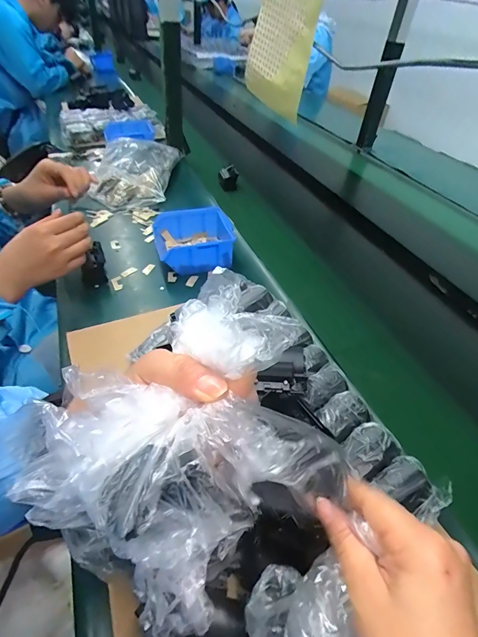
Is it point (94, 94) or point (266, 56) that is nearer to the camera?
point (266, 56)

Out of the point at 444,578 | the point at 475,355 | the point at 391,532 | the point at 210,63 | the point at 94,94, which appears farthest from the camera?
the point at 210,63

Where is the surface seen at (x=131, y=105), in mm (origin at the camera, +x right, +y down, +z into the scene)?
(-379, -753, 1222)

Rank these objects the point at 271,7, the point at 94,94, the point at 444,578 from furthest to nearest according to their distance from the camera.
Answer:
1. the point at 94,94
2. the point at 271,7
3. the point at 444,578

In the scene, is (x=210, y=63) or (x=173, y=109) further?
(x=210, y=63)

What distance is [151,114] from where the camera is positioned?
3.840 feet

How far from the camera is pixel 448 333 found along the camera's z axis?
616 mm

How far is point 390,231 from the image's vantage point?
1319mm

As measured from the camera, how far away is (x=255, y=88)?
50.1 cm

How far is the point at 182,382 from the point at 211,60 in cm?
243.5

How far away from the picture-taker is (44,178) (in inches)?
22.23

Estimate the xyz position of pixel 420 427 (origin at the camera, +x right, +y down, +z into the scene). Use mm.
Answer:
(304, 182, 578)

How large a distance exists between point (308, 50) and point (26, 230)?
1.445 feet

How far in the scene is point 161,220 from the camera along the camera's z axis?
0.652 meters

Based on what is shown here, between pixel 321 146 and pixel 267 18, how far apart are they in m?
1.506

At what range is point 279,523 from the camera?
0.985ft

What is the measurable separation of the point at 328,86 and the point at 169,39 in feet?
5.940

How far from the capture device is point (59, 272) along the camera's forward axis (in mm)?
516

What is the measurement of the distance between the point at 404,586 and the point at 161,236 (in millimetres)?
625

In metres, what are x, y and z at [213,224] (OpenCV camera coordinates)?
(-0.051, -0.185, 0.682)

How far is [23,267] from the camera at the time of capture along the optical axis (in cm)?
49.0

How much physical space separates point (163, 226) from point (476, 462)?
2.183 ft

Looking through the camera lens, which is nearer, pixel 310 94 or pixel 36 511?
pixel 36 511
